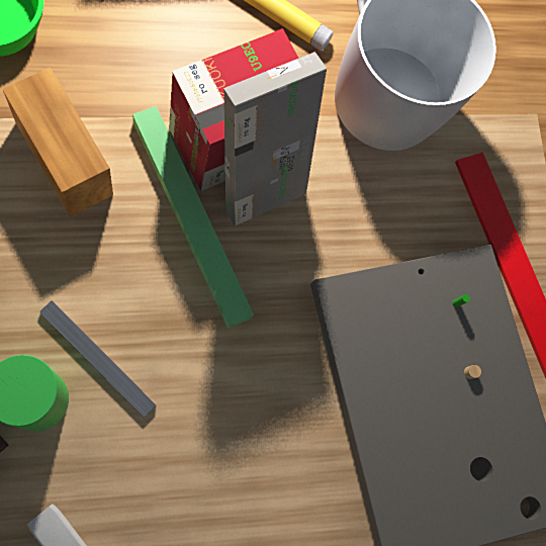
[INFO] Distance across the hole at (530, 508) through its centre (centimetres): 1.5
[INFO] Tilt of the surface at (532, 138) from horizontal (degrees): 0
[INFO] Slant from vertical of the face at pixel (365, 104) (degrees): 2
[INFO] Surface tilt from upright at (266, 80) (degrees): 76
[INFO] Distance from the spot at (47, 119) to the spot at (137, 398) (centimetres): 19.3
